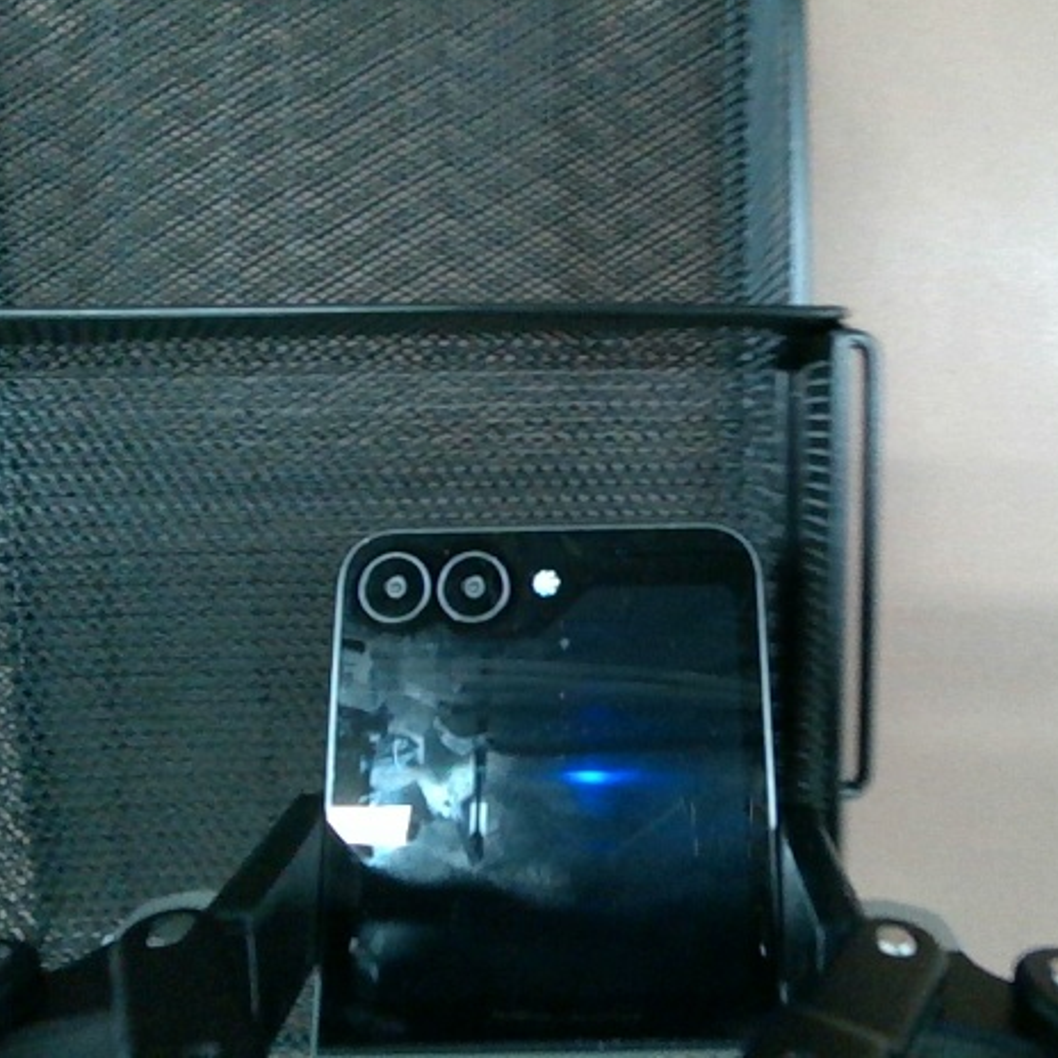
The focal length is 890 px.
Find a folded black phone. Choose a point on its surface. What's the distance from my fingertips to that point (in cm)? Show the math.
Where the fingertips would meet: at (563, 835), depth: about 16.4 cm
Folded black phone: at (548, 760), depth: about 14.6 cm
Forward = object depth - fingertip depth = 14.6 - 16.4 = -1.8 cm
Right of the fingertips: about -0.1 cm
Down from the fingertips: about -1.9 cm
Straight-line distance = sqrt(forward^2 + right^2 + down^2) = sqrt((-1.8)^2 + (-0.1)^2 + (-1.9)^2) = 2.6 cm
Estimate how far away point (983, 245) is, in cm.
28.6
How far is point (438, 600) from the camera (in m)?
0.150
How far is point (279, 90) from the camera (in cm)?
27.8
